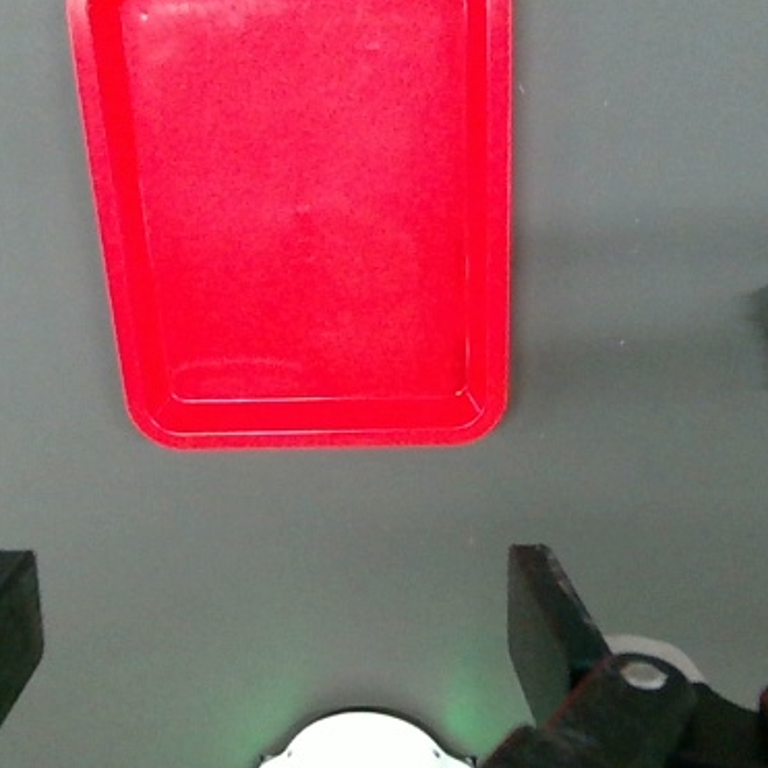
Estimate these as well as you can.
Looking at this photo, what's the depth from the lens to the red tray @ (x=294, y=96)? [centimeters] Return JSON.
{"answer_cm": 51.4}
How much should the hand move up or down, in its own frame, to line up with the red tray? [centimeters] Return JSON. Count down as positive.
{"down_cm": -15.9}
